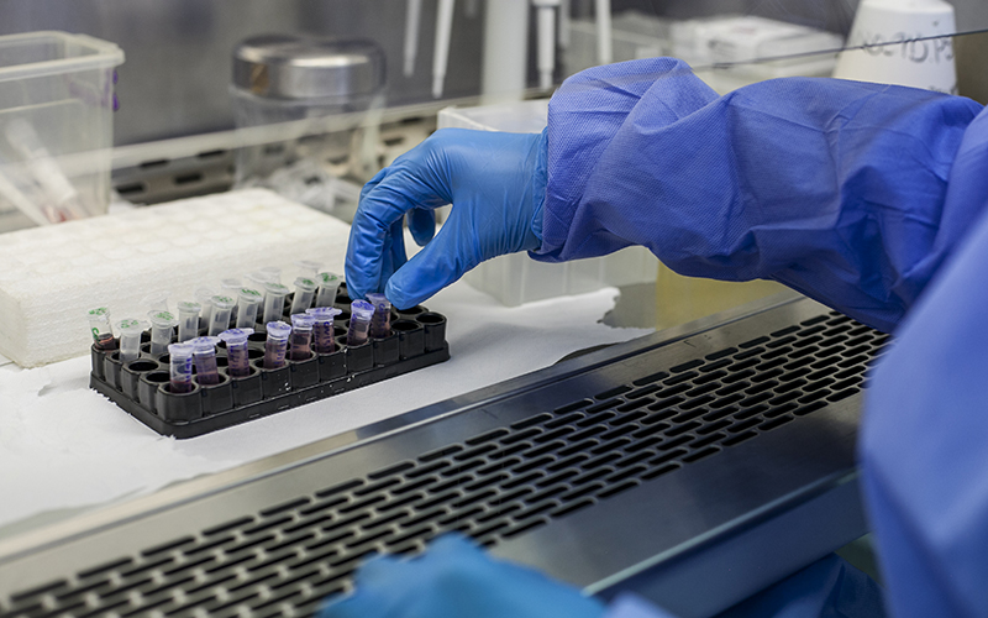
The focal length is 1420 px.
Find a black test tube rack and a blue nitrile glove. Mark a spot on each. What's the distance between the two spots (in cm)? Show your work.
Black test tube rack: pixel (267, 383), depth ≈ 79.0 cm
Blue nitrile glove: pixel (472, 223), depth ≈ 85.2 cm
Offset across the image ≈ 14.7 cm
Depth offset = 85.2 - 79.0 = 6.2 cm
Distance = √(offset across the image² + depth offset²) = √(14.7² + 6.2²) = 16.0 cm
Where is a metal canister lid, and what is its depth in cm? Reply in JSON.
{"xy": [308, 67], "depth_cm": 111.1}
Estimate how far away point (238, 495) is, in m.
0.705
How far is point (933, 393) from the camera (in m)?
0.601
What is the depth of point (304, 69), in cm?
111.1
